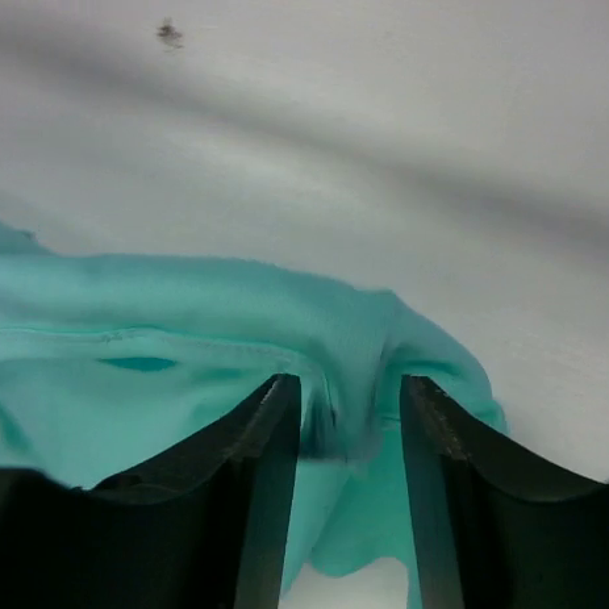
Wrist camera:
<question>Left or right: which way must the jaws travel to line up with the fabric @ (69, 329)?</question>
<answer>Left.</answer>
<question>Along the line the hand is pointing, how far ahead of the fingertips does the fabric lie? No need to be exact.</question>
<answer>10 centimetres.</answer>
